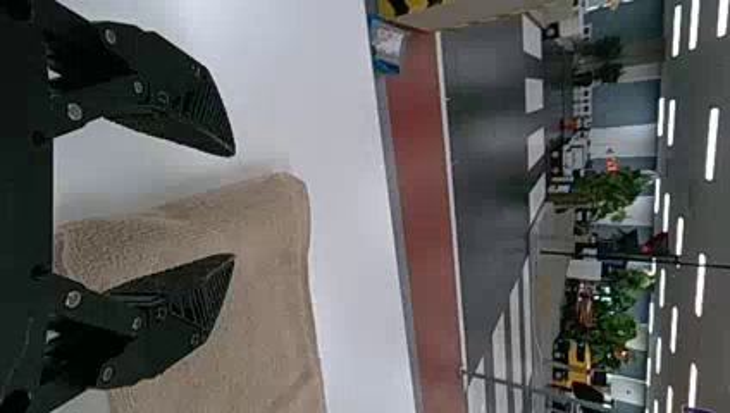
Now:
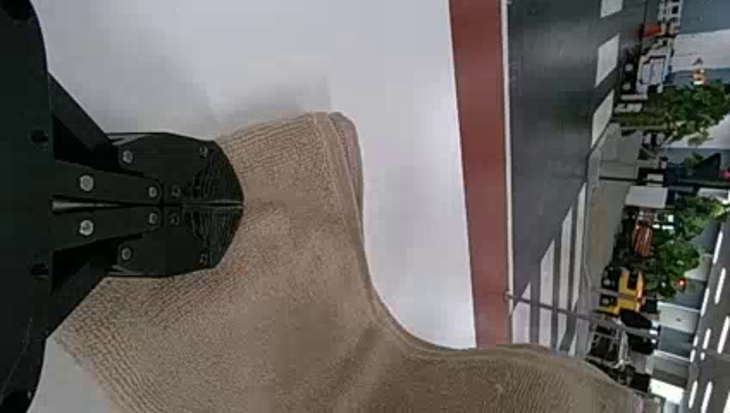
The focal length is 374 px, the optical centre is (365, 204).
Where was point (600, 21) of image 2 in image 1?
[526, 116]
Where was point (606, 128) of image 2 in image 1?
[542, 206]
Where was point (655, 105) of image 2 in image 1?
[580, 187]
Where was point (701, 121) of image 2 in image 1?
[618, 201]
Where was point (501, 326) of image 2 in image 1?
[457, 404]
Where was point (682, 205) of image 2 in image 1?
[616, 277]
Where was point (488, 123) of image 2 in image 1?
[433, 201]
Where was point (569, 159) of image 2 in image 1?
[511, 234]
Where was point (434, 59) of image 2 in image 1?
[367, 161]
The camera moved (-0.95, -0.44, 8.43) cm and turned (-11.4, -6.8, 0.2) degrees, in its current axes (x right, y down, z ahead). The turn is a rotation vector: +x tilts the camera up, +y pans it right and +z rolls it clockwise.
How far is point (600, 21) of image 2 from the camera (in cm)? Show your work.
Same point in image 1: (526, 116)
Lens distortion: small
Without the rotation = (526, 116) rotated by (11.4, 6.8, -0.2) degrees = (596, 23)
Shift in x = 596 - 600 = -4 px, too small to triangulate
Depth by eye: about 530.1 cm
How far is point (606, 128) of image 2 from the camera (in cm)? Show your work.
Same point in image 1: (542, 206)
Lens distortion: small
Without the rotation = (542, 206) rotated by (11.4, 6.8, -0.2) degrees = (604, 127)
Shift in x = 604 - 606 = -2 px, too small to triangulate
Depth by eye: about 696.6 cm
